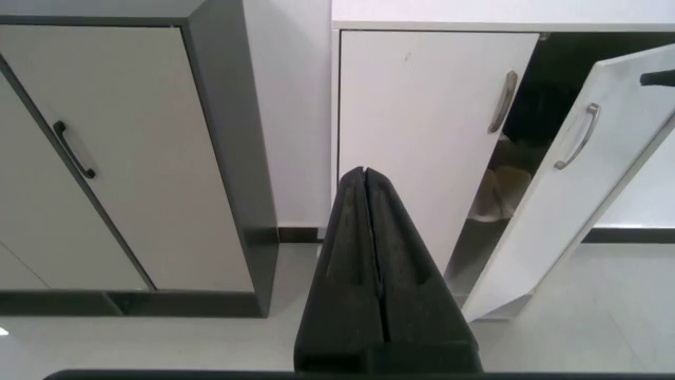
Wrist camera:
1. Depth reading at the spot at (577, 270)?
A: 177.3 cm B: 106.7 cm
B: 106.7 cm
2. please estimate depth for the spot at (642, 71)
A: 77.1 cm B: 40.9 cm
B: 40.9 cm
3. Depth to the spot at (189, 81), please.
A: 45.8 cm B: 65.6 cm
A: 45.8 cm
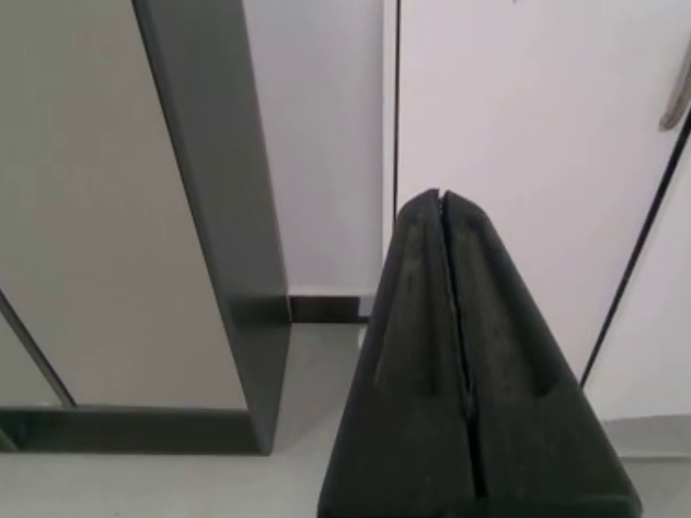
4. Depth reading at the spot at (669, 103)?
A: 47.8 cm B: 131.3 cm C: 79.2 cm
A: 47.8 cm
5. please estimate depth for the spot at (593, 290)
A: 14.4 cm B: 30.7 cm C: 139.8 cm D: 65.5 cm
D: 65.5 cm
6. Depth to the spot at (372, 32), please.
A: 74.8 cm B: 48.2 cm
A: 74.8 cm
